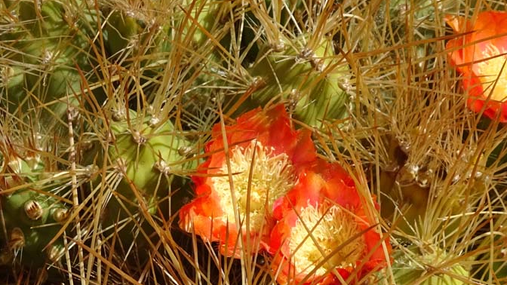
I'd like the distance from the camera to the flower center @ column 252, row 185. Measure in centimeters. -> About 29 centimeters.
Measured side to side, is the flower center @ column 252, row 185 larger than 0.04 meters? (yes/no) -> No.
